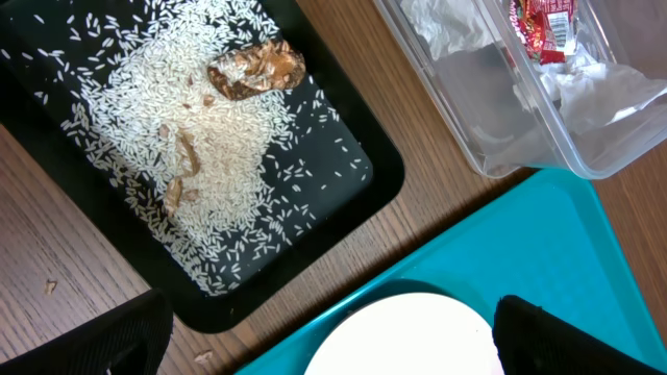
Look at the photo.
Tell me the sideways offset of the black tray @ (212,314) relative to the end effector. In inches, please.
3.5 in to the left
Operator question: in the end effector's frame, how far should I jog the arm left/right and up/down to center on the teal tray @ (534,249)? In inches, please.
7.4 in to the right, then 4.7 in down
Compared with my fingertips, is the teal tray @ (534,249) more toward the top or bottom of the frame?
top
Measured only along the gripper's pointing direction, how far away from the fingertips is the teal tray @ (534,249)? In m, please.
0.191 m
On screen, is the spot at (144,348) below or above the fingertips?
below
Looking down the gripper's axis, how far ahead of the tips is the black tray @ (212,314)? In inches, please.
4.2 in
